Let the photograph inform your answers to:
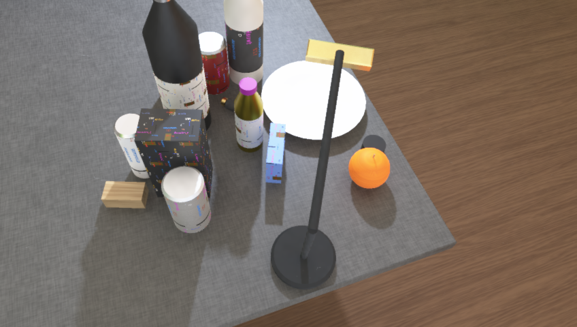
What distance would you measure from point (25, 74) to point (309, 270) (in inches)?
29.48

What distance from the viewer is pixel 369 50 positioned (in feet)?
1.886

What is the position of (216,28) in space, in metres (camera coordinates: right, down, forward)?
(-0.177, -0.333, 1.050)

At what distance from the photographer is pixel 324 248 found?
72.8 cm

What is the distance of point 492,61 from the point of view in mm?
2347

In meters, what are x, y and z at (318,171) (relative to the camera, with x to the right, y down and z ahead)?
(0.036, 0.009, 0.517)

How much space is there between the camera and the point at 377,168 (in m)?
0.767

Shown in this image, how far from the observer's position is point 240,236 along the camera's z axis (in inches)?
29.61

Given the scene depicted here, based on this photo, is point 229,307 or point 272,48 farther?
point 272,48

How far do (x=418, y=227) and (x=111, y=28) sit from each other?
835 mm

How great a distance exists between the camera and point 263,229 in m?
0.761

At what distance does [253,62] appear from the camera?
2.943 ft

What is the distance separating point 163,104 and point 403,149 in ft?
4.624

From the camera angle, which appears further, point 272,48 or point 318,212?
point 272,48

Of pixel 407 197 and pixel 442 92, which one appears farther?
pixel 442 92

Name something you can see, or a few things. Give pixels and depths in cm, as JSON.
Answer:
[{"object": "box", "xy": [173, 144], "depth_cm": 64.8}, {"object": "bottle", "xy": [249, 116], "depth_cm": 75.9}, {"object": "plate", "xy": [307, 99], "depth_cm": 93.2}]

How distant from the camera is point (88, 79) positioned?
0.936 meters

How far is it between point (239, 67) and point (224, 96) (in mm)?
71
